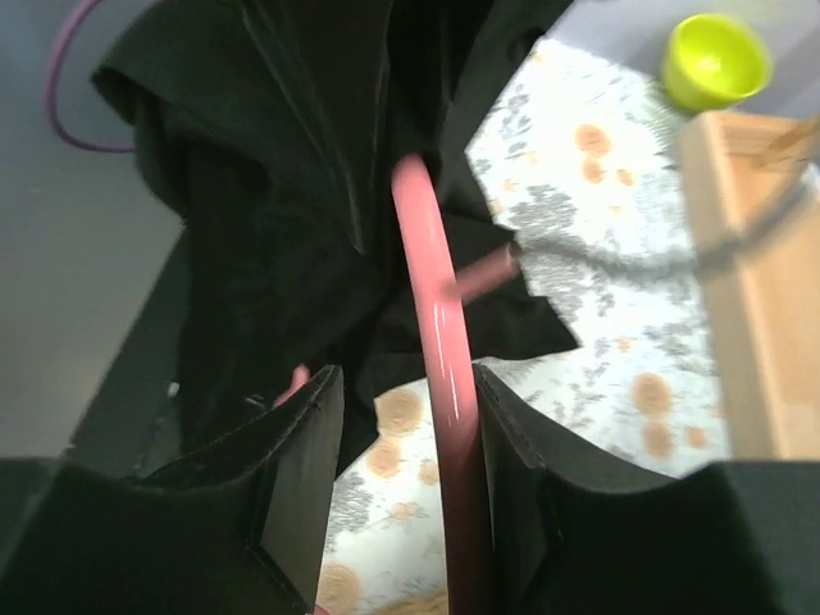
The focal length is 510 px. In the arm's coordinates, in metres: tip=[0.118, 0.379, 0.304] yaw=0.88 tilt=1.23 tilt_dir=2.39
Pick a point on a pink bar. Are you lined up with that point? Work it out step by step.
Pink bar: at (442, 370)
Where the gripper would land, going straight down: (405, 377)
Offset right in the image ≈ 0.003 m
Offset up in the image ≈ -0.007 m
Image right, in the arm's axes = (cos(yaw), sin(yaw)) = (cos(0.88), sin(0.88)) = (0.637, 0.771)
Image up, in the arm's axes = (-sin(yaw), cos(yaw)) = (-0.771, 0.637)
Move = offset right * image right + offset up * image up = 0.003 * (0.637, 0.771) + (-0.007) * (-0.771, 0.637) = (0.007, -0.002) m
New position = tip + move = (0.118, 0.379) + (0.007, -0.002) = (0.125, 0.377) m
Distance to move = sqrt(0.007^2 + (-0.002)^2) = 0.007 m
Lined up (within 0.02 m)? 0.007 < 0.02, so yes
